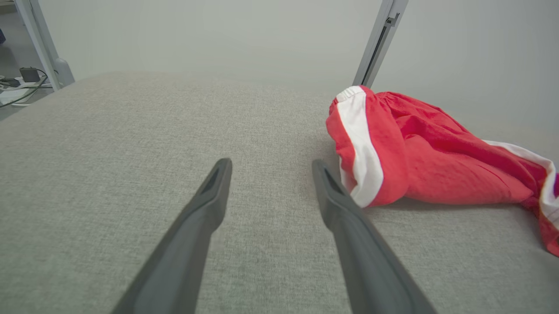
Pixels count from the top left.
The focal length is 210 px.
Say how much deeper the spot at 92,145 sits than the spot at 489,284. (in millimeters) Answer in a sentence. It's 59 mm farther away.
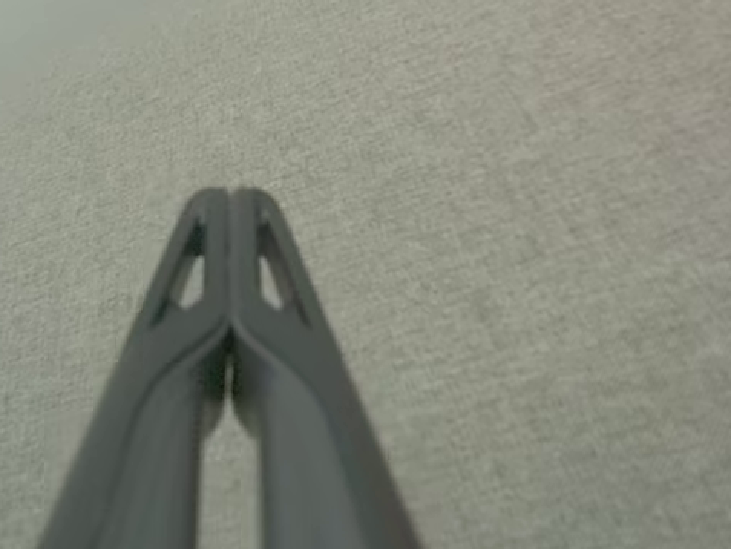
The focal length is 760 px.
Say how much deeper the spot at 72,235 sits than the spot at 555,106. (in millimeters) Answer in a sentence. It's 37 mm farther away.
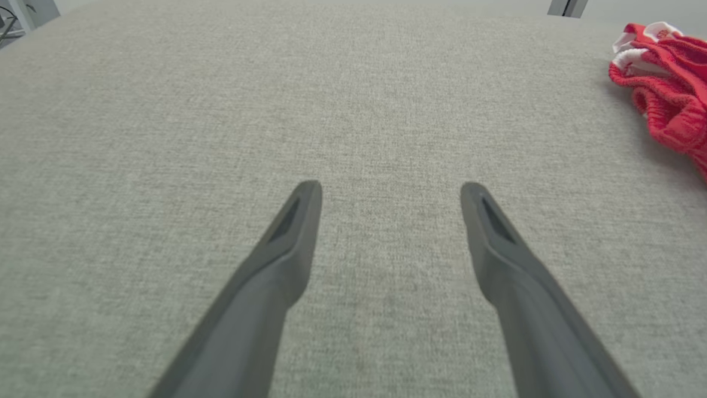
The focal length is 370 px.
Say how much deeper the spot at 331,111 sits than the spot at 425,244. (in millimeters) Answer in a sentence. It's 58 mm farther away.
